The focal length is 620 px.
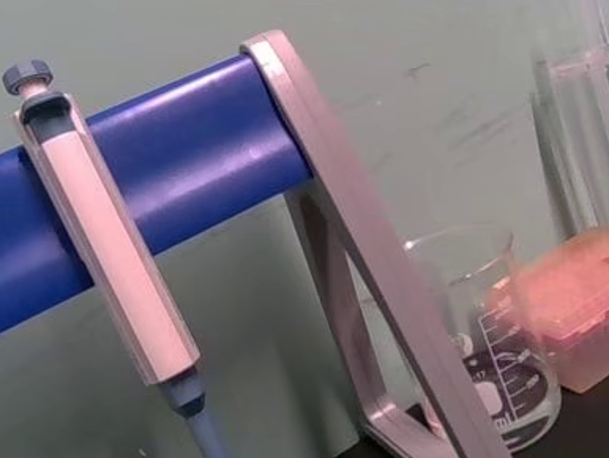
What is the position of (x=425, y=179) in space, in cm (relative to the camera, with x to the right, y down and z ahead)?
(9.6, -4.0, 49.0)

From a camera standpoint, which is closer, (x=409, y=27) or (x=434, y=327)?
(x=434, y=327)

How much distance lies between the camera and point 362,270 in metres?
0.30

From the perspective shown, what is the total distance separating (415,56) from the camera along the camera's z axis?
480 mm

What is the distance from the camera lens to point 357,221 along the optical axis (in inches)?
11.60

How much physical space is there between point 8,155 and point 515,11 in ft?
1.36

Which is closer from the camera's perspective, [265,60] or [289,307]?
[265,60]

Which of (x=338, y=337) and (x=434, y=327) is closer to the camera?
(x=434, y=327)

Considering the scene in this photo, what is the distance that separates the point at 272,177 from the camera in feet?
0.94

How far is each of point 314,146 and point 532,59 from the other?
1.035 feet

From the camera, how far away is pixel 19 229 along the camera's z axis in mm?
261

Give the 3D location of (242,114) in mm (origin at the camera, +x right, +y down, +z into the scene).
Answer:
(-29, -53, 287)

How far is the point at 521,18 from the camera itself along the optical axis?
51.1 cm

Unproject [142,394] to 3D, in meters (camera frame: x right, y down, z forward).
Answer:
(-0.110, 0.113, 0.431)

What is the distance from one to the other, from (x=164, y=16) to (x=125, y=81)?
5.2cm

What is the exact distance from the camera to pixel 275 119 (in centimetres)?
29.0

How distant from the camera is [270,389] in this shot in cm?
45.8

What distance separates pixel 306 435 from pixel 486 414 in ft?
0.64

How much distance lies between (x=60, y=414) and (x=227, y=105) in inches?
9.97

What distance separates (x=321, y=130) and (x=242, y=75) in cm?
4.5

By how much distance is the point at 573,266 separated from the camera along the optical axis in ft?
1.46
